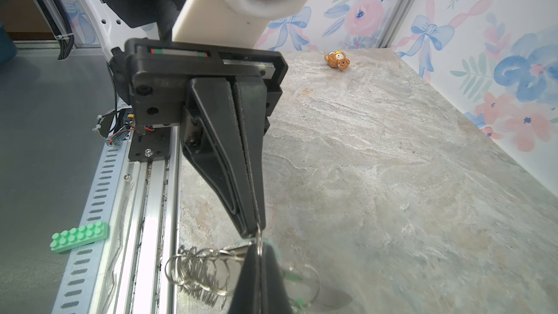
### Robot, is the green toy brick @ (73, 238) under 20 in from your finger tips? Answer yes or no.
Yes.

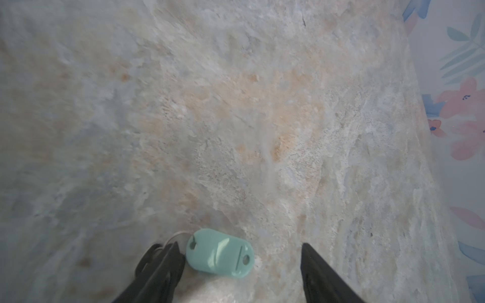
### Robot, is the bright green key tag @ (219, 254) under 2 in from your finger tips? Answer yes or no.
Yes.

